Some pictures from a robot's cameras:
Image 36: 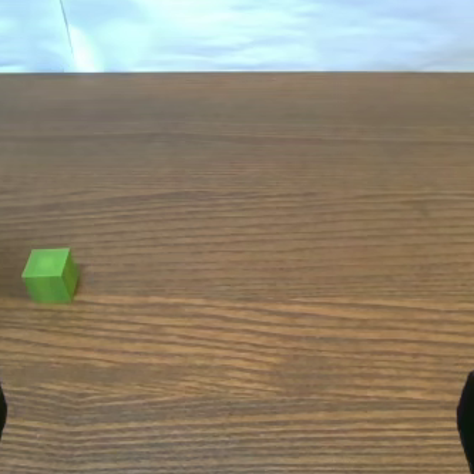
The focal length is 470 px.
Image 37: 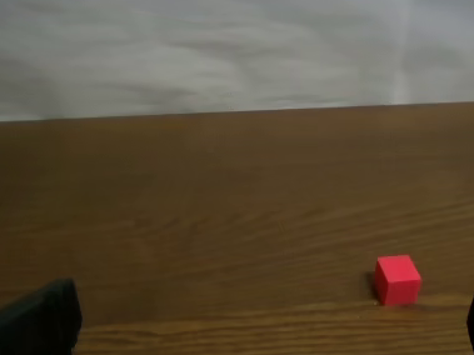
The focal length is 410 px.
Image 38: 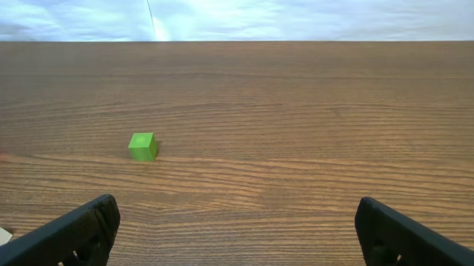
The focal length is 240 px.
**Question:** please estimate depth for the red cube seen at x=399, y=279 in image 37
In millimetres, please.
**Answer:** 299 mm, roughly.

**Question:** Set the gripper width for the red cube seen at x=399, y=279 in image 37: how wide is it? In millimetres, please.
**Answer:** 34 mm wide.

